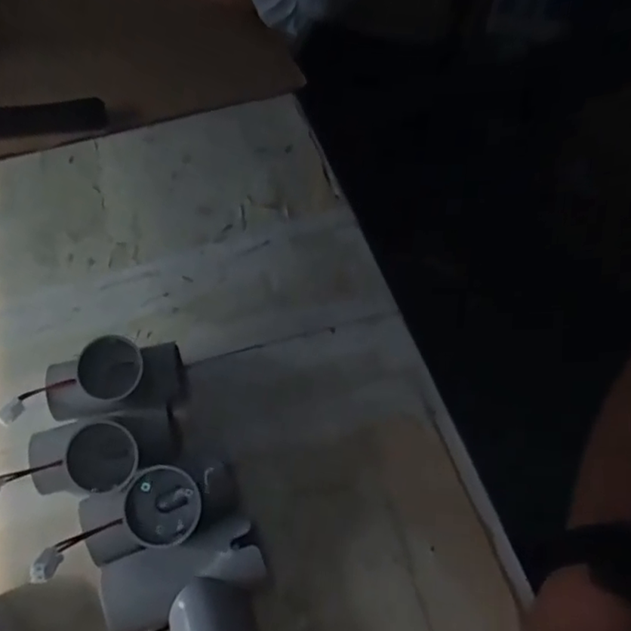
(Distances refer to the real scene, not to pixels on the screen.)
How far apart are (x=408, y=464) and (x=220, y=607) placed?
0.125m

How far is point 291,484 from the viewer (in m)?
0.327

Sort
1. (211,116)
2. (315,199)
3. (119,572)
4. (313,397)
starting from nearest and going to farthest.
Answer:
(119,572)
(313,397)
(315,199)
(211,116)

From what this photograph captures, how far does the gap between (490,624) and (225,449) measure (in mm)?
156

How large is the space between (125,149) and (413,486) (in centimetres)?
34.6

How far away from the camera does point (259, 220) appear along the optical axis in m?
0.430

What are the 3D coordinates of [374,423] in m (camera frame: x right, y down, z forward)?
(0.034, 0.062, 0.346)

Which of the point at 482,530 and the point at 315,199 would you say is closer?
the point at 482,530

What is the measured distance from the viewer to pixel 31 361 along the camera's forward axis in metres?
0.368

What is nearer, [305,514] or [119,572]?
[119,572]

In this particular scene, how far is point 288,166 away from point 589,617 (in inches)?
13.85

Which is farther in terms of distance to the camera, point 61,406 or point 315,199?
point 315,199

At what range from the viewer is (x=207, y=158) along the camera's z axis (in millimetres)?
473

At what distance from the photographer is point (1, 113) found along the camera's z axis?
1.569ft

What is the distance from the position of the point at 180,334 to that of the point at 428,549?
19.1cm

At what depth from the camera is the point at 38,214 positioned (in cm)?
44.0

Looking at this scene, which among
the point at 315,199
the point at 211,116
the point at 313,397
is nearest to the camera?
the point at 313,397

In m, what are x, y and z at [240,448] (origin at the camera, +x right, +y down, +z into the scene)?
(-0.043, 0.075, 0.334)

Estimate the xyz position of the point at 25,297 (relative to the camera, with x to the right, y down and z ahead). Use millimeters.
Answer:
(-203, -13, 396)

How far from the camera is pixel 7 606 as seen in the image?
283 millimetres

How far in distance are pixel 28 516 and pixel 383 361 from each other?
21.9cm

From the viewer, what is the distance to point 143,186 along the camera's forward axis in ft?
1.483

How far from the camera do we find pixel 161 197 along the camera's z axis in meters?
0.448
